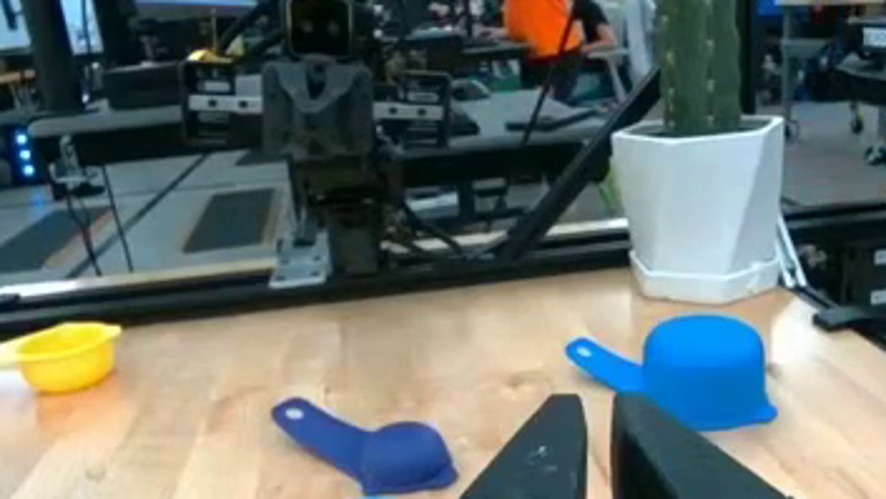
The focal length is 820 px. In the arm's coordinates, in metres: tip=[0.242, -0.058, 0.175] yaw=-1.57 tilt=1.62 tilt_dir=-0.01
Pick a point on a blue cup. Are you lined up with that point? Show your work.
Blue cup: pixel (704, 372)
Going straight down, the gripper lands: below the image
Gap right in the image: about 0.085 m
Gap up in the image: about 0.340 m
Image right, in the arm's axes = (cos(yaw), sin(yaw)) = (cos(-1.57), sin(-1.57)) = (0.001, -1.000)
Image up, in the arm's axes = (-sin(yaw), cos(yaw)) = (1.000, 0.001)
Move = gap right * image right + gap up * image up = 0.085 * (0.001, -1.000) + 0.340 * (1.000, 0.001) = (0.340, -0.085) m
Target = tip + move = (0.242, -0.058) + (0.340, -0.085) = (0.582, -0.143) m
Distance to move = sqrt(0.340^2 + (-0.085)^2) = 0.350 m
Lined up (within 0.02 m)? 0.350 >= 0.02, so no
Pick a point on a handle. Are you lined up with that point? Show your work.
Handle: pixel (593, 357)
Going straight down, the gripper lands: below the image
Gap right in the image: about 0.026 m
Gap up in the image: about 0.423 m
Image right, in the arm's axes = (cos(yaw), sin(yaw)) = (cos(-1.57), sin(-1.57)) = (0.001, -1.000)
Image up, in the arm's axes = (-sin(yaw), cos(yaw)) = (1.000, 0.001)
Move = gap right * image right + gap up * image up = 0.026 * (0.001, -1.000) + 0.423 * (1.000, 0.001) = (0.423, -0.026) m
Target = tip + move = (0.242, -0.058) + (0.423, -0.026) = (0.665, -0.084) m
Distance to move = sqrt(0.423^2 + (-0.026)^2) = 0.424 m
Lined up (within 0.02 m)? 0.424 >= 0.02, so no
